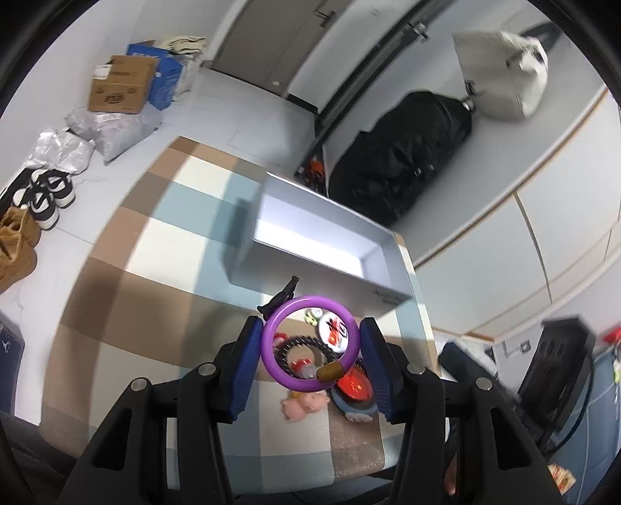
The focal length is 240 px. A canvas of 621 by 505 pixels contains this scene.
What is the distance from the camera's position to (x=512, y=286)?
64.9 centimetres

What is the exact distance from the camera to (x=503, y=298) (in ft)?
2.378

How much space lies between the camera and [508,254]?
0.504m

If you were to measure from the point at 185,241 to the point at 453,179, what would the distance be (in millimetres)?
568

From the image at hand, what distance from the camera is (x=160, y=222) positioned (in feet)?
0.628

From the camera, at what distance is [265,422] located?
150 mm

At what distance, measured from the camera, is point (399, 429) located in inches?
7.94

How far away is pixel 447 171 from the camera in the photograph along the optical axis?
19.49 inches

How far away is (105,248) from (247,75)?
243.9 cm

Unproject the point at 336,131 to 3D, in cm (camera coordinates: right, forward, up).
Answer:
(16.6, 131.0, 82.1)

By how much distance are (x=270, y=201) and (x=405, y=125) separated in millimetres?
429

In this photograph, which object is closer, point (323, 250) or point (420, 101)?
point (323, 250)

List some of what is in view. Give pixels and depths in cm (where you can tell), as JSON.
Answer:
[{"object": "glossy purple plastic bangle", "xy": [309, 344]}, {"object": "checked counter", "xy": [128, 295], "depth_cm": 14.3}, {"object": "open grey box", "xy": [322, 241], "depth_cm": 29.8}]

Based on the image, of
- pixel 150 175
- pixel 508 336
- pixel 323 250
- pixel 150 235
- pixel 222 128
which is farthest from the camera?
pixel 508 336

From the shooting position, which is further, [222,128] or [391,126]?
[222,128]

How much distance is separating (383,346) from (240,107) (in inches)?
69.87

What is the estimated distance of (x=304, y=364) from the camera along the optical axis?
0.639ft

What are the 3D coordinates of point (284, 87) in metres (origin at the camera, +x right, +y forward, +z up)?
(-0.245, 1.860, 1.726)
